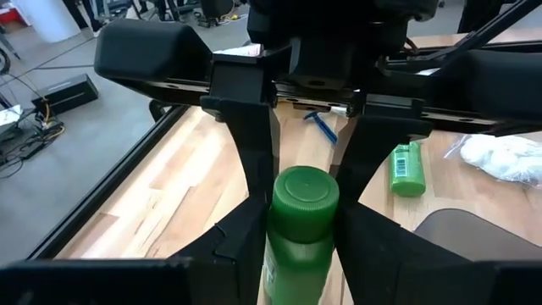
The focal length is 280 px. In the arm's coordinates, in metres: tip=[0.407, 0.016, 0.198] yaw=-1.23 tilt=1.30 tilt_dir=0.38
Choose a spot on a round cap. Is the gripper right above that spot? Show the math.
Round cap: at (303, 196)
Spot straight below the gripper: (298, 202)
Error right in the image: about 0.001 m
Error up in the image: about -0.011 m (measured parallel to the ground, though from here the point appears above the landing spot)
Image right, in the arm's axes = (cos(yaw), sin(yaw)) = (cos(-1.23), sin(-1.23)) = (0.334, -0.942)
Image up, in the arm's axes = (-sin(yaw), cos(yaw)) = (0.942, 0.334)
Move = error right * image right + error up * image up = 0.001 * (0.334, -0.942) + (-0.011) * (0.942, 0.334) = (-0.010, -0.005) m
Target = tip + move = (0.407, 0.016) + (-0.010, -0.005) = (0.397, 0.011) m
Distance to move = sqrt((-0.010)^2 + (-0.005)^2) = 0.011 m
Lined up (within 0.02 m)? 0.011 < 0.02, so yes
